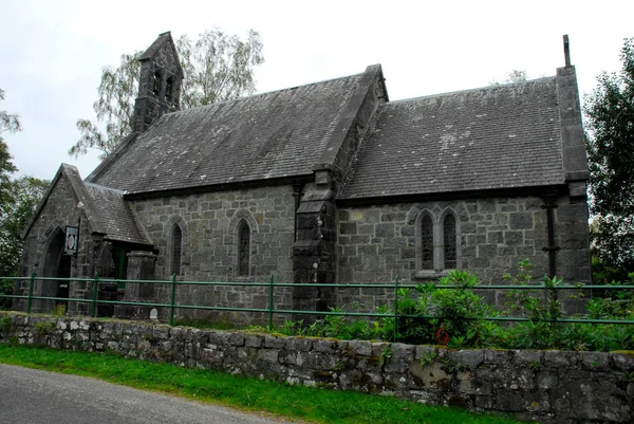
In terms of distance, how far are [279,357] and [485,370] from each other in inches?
132

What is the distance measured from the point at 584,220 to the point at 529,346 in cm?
620

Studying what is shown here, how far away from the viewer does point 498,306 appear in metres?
12.8

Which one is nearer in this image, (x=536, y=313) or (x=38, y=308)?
(x=536, y=313)

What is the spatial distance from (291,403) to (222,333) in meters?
2.27

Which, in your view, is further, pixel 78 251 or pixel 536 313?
pixel 78 251

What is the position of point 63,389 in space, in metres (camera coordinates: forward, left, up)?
(8.34, 4.11, -2.89)

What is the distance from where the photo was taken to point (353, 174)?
16062 mm

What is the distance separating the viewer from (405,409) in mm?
7125

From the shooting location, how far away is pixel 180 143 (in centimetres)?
2169

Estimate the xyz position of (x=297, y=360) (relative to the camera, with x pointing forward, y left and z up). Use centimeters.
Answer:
(846, 32, -244)

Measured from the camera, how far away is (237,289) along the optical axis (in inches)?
640

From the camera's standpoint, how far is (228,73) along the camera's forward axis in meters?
35.3

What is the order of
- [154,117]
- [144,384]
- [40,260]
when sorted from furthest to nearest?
[154,117]
[40,260]
[144,384]

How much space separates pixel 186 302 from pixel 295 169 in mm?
5877

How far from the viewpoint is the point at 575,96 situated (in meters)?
14.9

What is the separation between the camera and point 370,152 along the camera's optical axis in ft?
55.6

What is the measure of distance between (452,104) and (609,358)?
42.5ft

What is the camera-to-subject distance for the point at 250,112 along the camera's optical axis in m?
21.6

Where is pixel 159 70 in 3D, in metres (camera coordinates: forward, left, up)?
(26.20, 8.06, 7.23)

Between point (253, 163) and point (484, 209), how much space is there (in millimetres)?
7866

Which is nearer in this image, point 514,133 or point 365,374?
point 365,374

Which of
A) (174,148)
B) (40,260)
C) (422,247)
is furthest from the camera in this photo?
(174,148)
